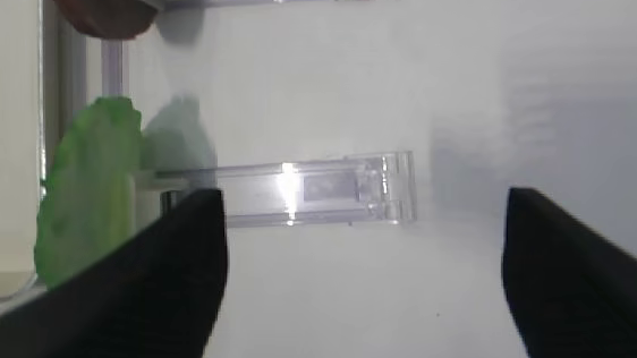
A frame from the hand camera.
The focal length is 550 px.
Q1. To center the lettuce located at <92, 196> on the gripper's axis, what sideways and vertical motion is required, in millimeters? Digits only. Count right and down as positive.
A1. (-121, 59)

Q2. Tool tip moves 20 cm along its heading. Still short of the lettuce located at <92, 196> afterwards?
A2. no

